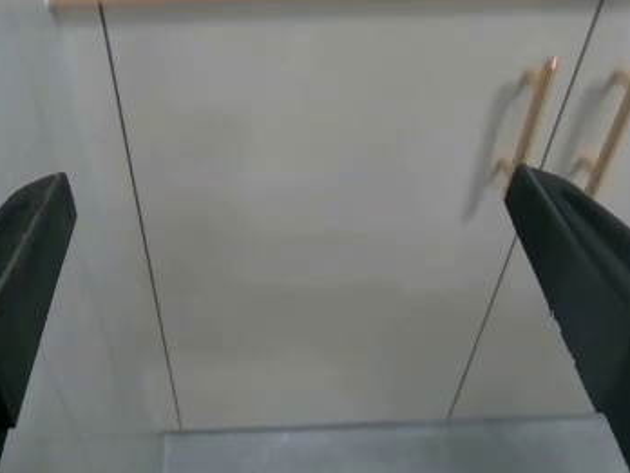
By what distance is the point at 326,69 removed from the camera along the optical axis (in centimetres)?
46.2

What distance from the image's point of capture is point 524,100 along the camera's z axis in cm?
51.6

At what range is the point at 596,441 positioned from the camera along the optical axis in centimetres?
100.1

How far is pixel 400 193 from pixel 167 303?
0.275 meters

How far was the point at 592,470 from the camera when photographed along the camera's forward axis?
970 millimetres

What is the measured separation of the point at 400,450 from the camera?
95.7cm

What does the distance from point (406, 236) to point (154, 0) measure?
0.336 meters

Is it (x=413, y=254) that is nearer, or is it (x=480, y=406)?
(x=413, y=254)

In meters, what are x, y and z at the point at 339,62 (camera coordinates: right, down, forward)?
(0.018, -0.136, 0.460)

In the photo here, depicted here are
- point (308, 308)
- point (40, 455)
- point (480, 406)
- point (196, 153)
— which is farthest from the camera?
point (480, 406)

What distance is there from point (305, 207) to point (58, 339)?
25.4cm

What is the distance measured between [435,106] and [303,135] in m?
0.113

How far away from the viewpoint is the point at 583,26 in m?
0.473

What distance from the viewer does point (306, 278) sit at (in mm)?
632

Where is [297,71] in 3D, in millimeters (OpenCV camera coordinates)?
(-15, -130, 459)

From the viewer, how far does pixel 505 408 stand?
89.3cm

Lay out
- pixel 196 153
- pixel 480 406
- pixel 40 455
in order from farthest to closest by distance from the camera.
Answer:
pixel 480 406
pixel 196 153
pixel 40 455

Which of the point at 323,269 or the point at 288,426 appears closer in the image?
the point at 323,269

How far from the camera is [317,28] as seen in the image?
435 mm

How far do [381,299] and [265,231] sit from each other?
0.170 meters

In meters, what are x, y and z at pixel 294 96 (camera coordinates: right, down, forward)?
(-0.018, -0.113, 0.475)

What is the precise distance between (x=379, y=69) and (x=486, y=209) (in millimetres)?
201

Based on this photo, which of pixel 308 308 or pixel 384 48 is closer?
pixel 384 48
